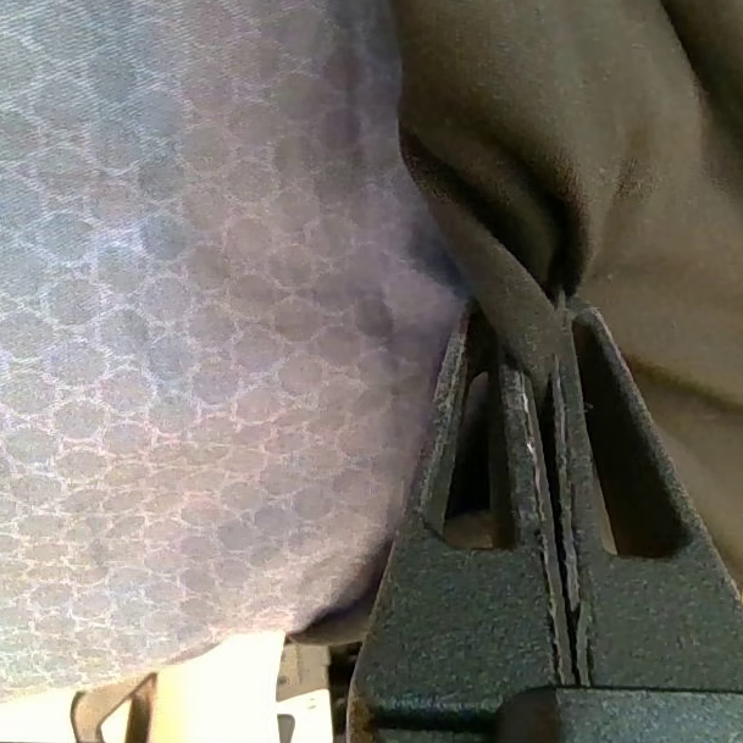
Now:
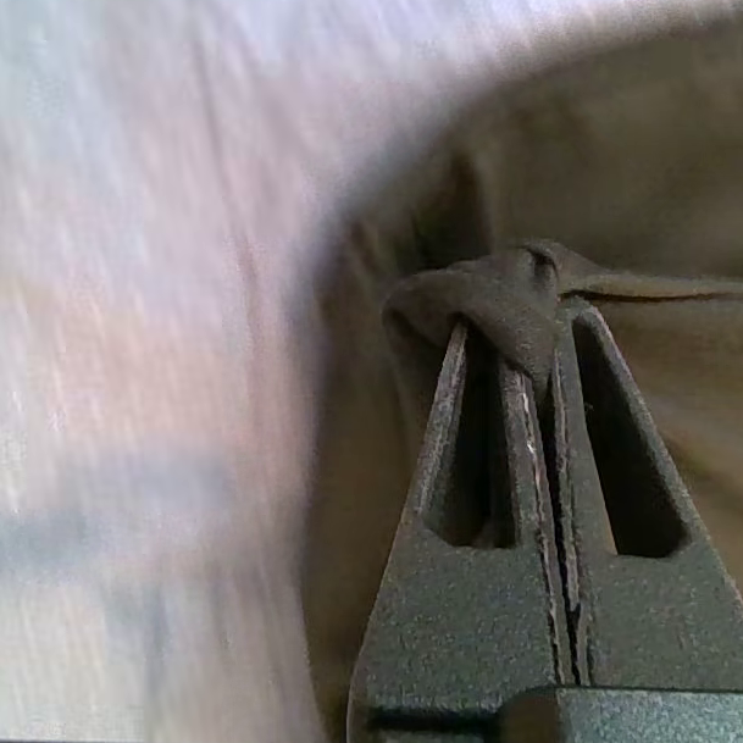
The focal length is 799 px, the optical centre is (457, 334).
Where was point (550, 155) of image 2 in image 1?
out of view
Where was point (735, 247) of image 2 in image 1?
out of view
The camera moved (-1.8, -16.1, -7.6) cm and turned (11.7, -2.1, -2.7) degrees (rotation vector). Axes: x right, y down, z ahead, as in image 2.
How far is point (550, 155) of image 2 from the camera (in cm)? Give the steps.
In image 1: out of view, so can't triangulate
Depth by eye ≈ 15.5 cm
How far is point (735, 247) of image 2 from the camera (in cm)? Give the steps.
In image 1: out of view, so can't triangulate
Depth by eye ≈ 17.0 cm
